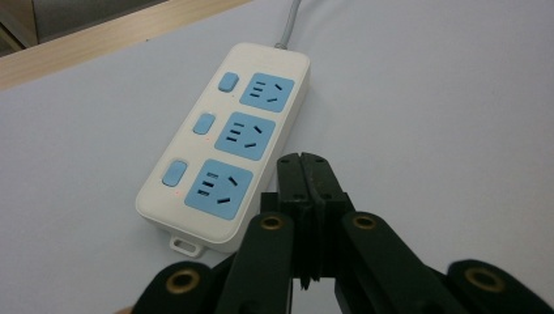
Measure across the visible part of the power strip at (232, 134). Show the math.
Physical span ~ 17.3 cm
Endpoints: (173, 249), (277, 50)
Apparent span = sqrt((277 - 173)**2 + (249 - 50)**2) = 225 px
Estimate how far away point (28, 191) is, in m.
0.218
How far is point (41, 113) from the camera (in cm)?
25.9
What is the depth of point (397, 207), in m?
0.197
